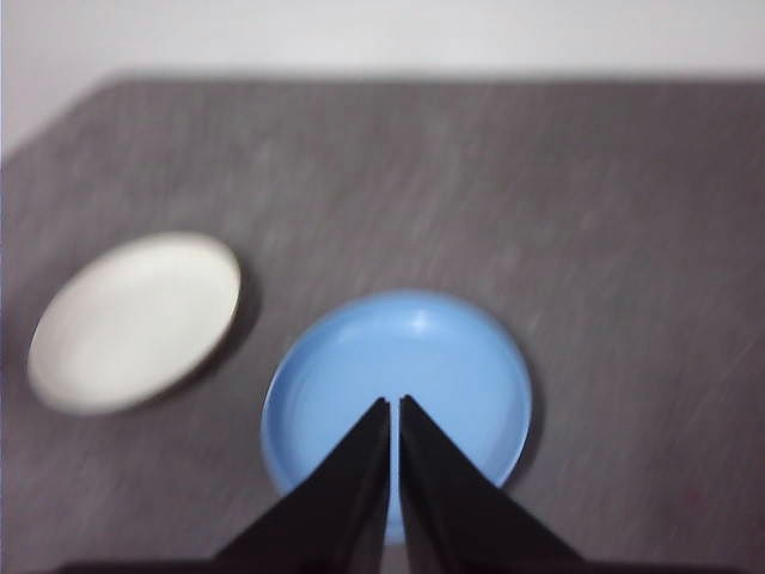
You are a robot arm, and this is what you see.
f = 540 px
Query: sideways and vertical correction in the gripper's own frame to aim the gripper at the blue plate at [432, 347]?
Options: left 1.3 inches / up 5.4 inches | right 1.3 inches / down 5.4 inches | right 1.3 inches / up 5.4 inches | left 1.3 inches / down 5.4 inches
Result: right 1.3 inches / down 5.4 inches
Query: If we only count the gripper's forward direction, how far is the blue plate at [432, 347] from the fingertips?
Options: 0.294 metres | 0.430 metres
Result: 0.294 metres
